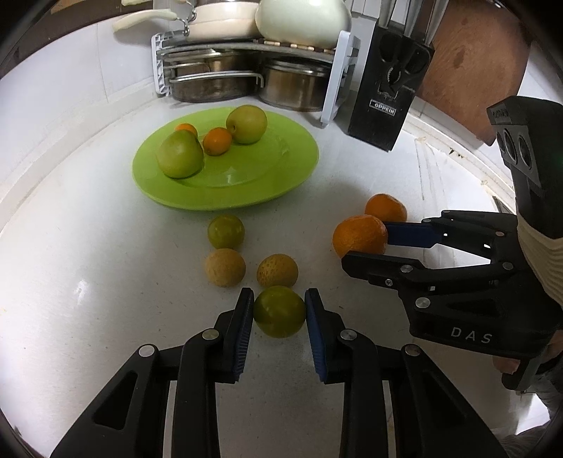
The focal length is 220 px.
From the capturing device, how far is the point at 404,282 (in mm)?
94

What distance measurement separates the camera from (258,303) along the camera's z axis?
110mm

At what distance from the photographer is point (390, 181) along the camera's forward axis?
25.4cm

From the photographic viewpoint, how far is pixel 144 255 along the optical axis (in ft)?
0.514

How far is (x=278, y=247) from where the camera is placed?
176mm

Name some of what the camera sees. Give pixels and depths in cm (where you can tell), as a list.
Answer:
- black knife block [384, 92]: 24.2 cm
- small green fruit [279, 311]: 10.6 cm
- dish rack [240, 45]
- wooden board [472, 64]
- large orange [358, 236]: 14.2 cm
- green plate [296, 165]: 22.0 cm

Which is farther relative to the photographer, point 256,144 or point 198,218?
point 256,144

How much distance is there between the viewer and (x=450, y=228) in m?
0.121

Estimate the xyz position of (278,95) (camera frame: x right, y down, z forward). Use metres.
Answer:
(0.000, -0.260, 0.330)

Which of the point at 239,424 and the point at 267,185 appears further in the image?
the point at 267,185

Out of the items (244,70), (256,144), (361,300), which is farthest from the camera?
(244,70)

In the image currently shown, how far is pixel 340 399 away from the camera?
112 millimetres

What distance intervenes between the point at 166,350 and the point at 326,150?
0.286 m

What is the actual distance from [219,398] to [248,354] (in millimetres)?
37

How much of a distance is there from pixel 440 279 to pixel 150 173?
0.832 ft

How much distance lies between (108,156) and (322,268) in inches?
13.10

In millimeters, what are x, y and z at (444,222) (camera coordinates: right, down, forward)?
(122, -13, 125)

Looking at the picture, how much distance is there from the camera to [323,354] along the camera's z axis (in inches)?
2.86
